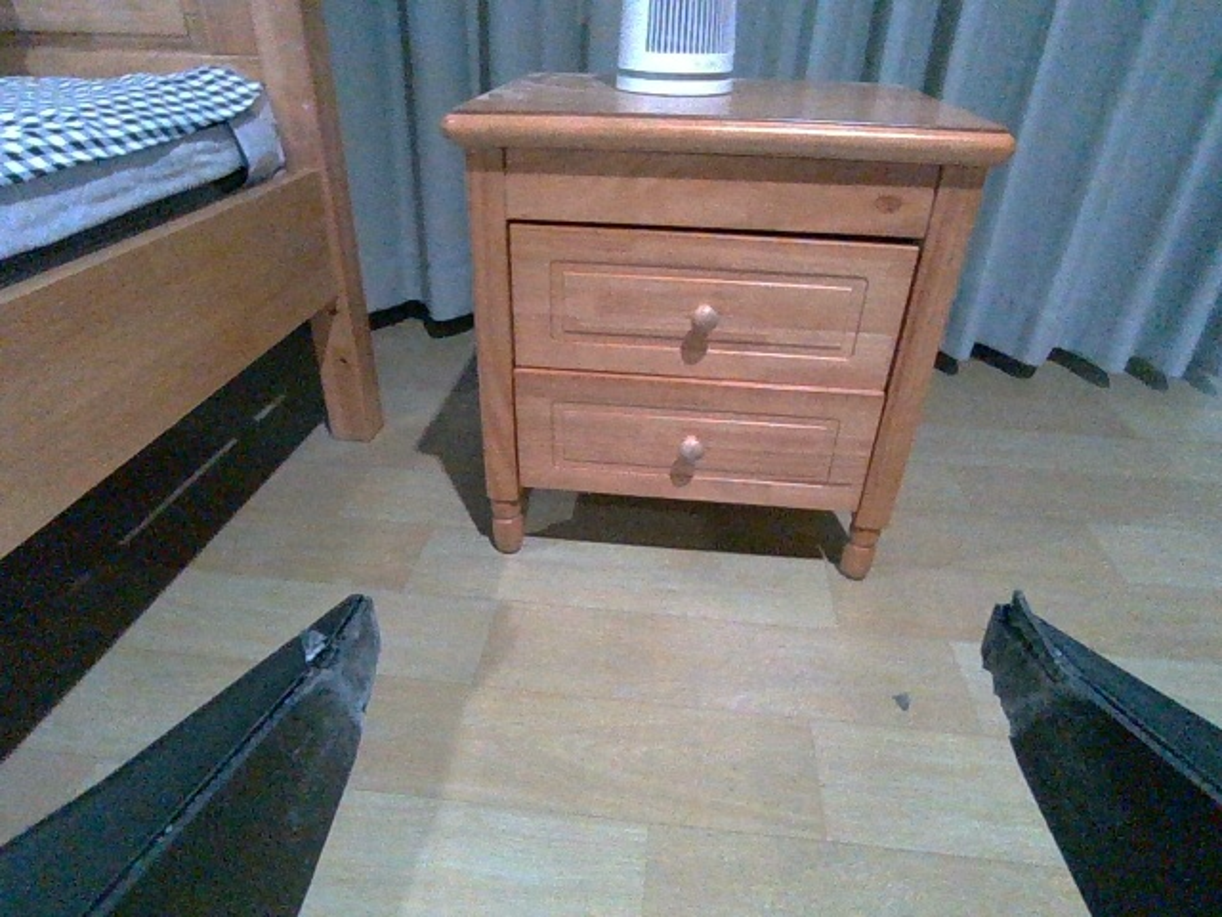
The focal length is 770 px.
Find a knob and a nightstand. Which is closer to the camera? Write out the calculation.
Knob: at (694, 449), depth ≈ 77.3 cm
Nightstand: at (715, 277), depth ≈ 69.3 cm
Depths: 69.3 < 77.3
Closer: nightstand
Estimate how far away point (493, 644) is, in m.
0.782
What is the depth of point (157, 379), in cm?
64.9
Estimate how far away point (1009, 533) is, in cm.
96.7
